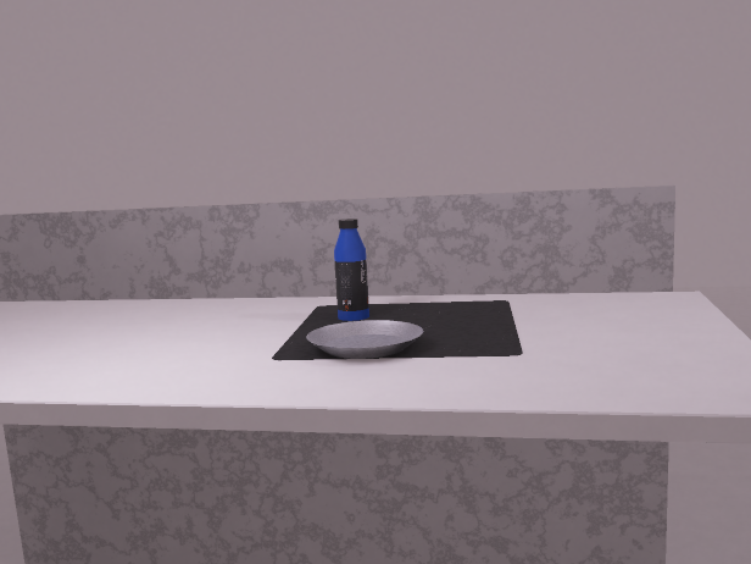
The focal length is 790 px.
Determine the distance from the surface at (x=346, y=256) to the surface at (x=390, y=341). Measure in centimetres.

19.6 cm.

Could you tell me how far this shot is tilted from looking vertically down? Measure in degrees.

80°.

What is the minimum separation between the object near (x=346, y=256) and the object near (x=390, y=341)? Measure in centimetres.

9.7 cm.

